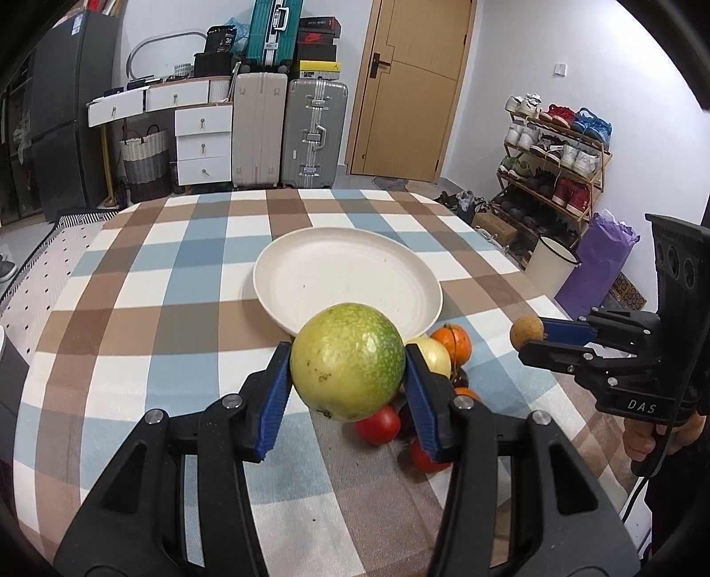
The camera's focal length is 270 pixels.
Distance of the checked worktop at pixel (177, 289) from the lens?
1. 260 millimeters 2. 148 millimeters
1.
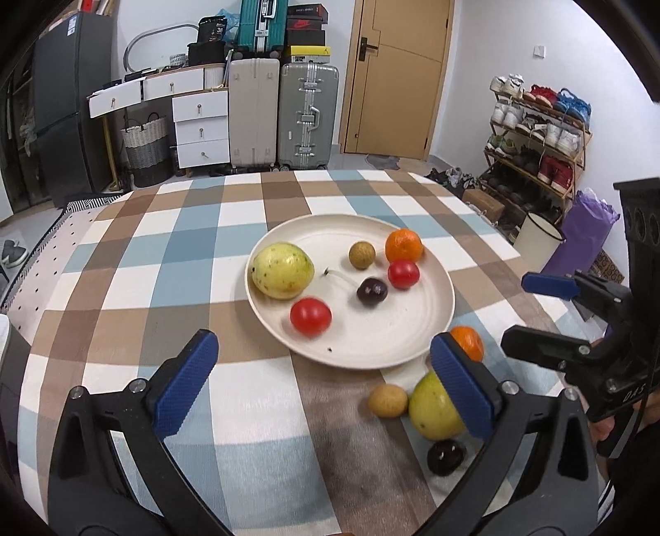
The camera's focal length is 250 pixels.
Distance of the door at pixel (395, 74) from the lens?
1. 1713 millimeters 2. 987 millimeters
1.
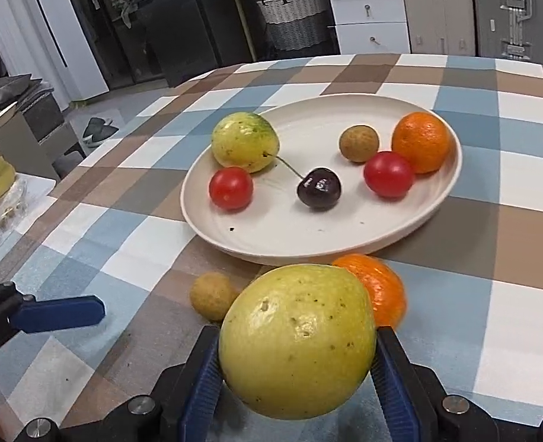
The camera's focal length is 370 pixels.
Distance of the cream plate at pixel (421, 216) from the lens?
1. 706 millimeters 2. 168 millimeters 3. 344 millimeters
2.
